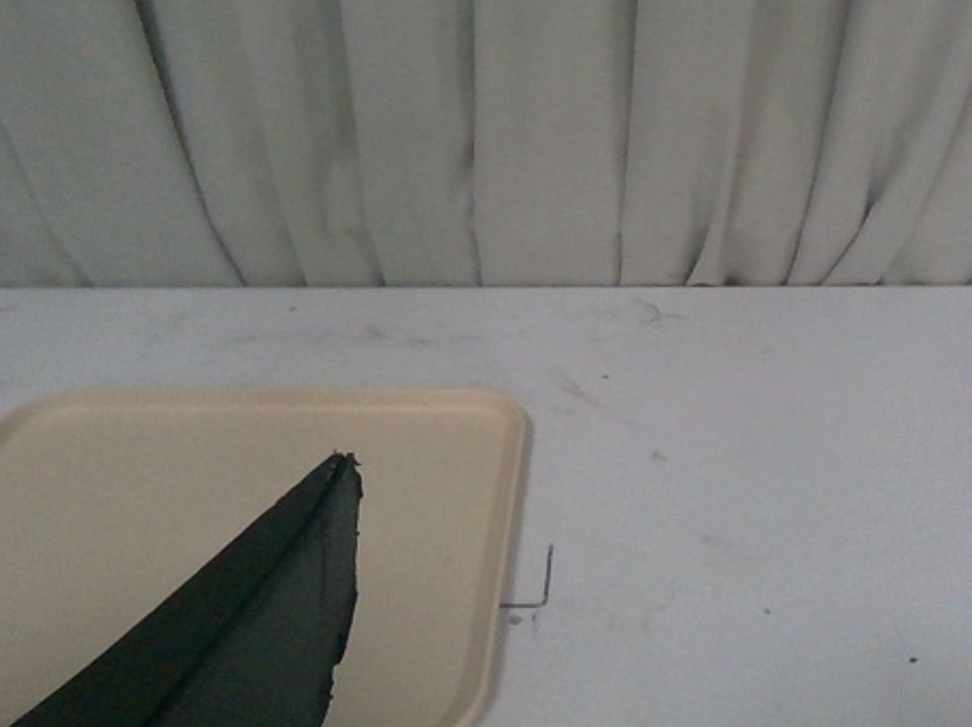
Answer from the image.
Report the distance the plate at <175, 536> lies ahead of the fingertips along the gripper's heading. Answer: 225 millimeters
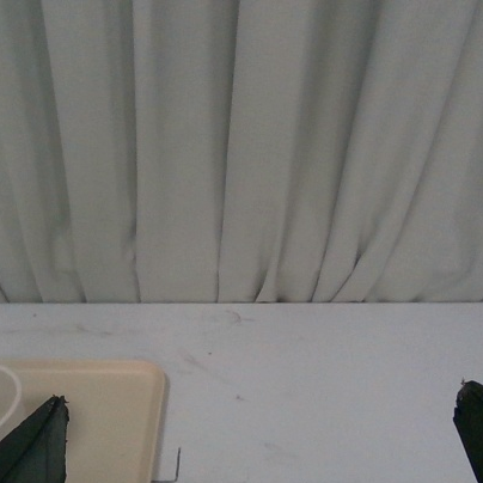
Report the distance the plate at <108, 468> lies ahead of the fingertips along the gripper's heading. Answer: 198 millimeters
